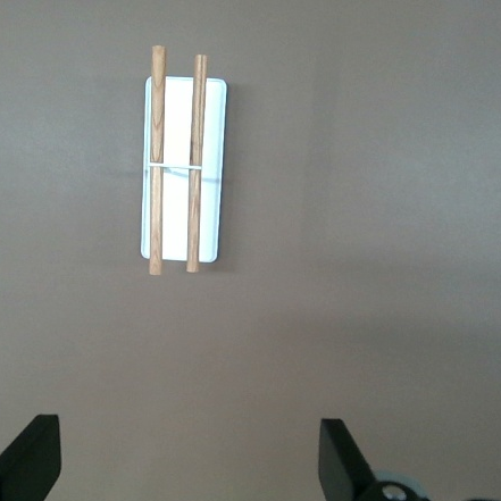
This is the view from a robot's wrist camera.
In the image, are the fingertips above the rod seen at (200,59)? No.
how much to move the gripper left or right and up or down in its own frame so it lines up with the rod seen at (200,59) 10 millimetres left, then 271 millimetres up.
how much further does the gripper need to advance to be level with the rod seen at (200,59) ~338 millimetres.
